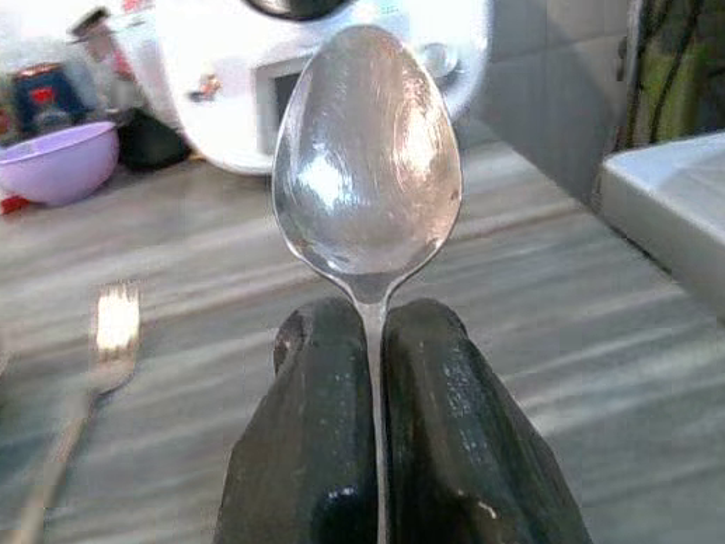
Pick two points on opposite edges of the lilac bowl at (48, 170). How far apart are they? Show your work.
Physical size ~ 12.7 cm
Endpoints: (2, 184), (118, 151)
Apparent size = sqrt((118 - 2)**2 + (184 - 151)**2) = 121 px
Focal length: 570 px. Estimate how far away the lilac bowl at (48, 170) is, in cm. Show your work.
Distance = focal length * physical size / apparent size = 570 * 12.7 / 121 = 59.8 cm
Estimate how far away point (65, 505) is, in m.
0.211
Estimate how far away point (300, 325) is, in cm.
9.4
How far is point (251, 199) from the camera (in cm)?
49.1
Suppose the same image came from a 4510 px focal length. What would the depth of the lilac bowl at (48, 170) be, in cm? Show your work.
Distance = focal length * physical size / apparent size = 4510 * 12.7 / 121 = 473.4 cm
